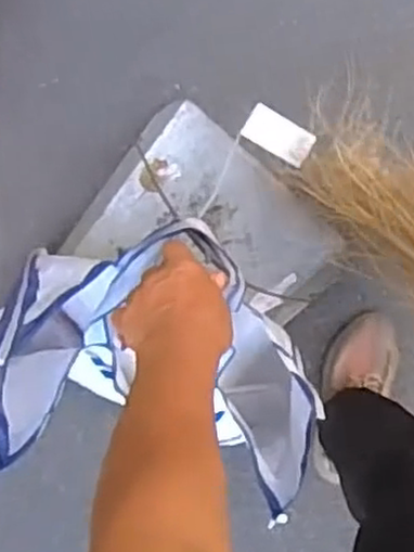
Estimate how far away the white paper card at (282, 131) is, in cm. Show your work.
Edge pixels: (247, 117), (309, 154)
Physical span: about 11.6 cm
Apparent span = sqrt((309 - 247)^2 + (154 - 117)^2) = 72 px
Focal length: about 750 px
Depth = focal length * physical span / apparent span = 750 * 11.6 / 72 = 120.8 cm
